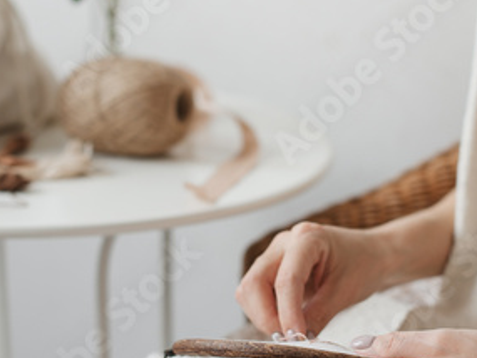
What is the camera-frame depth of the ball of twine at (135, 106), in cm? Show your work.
Edge pixels: (58, 105), (194, 105)
Physical size across the view ≈ 13.8 cm
Size in the image = 194 - 58 = 136 px
Focal length ≈ 970 px
Depth = focal length · physical size / size in the image = 970 · 13.8 / 136 = 98.4 cm
